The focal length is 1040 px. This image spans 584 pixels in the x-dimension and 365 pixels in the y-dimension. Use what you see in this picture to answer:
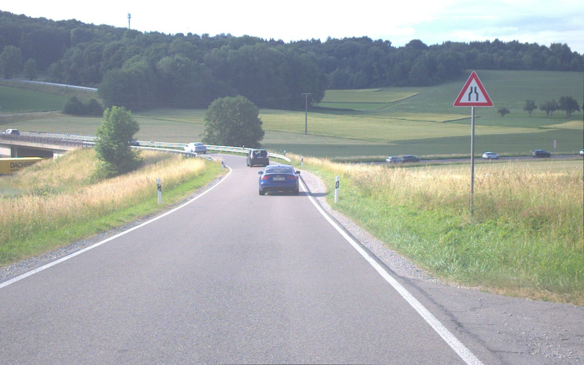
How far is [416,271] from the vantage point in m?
15.7

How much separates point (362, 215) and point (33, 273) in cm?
1636

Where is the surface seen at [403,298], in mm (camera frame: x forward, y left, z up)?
(11863, -1296, -1352)

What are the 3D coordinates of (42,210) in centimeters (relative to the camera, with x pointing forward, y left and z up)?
(2482, 590, -75)

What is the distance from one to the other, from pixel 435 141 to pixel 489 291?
9035 millimetres

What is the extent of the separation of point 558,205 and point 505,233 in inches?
46.9

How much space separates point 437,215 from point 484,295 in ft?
45.8

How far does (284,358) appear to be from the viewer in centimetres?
829

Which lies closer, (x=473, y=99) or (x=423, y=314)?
(x=423, y=314)

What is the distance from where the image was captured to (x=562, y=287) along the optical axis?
12399 millimetres

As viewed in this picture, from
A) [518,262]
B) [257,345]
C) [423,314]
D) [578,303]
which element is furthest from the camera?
[518,262]

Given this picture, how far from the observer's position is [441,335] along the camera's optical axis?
9.30m

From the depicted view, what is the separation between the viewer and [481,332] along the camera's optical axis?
31.6 ft

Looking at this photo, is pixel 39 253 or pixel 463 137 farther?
pixel 463 137

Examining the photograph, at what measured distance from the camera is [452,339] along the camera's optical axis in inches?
361

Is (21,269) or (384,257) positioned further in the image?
(384,257)

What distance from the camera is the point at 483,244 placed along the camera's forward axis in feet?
60.0

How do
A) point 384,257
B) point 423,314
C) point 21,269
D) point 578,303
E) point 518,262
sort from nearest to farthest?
point 423,314, point 578,303, point 518,262, point 21,269, point 384,257

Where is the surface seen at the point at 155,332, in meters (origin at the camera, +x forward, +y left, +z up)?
(9.44, 1.22, -1.38)

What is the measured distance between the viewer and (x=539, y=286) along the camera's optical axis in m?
12.7

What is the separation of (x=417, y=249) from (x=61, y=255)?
6.22 m

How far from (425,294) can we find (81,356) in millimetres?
5188

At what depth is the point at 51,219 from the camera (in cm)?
2462
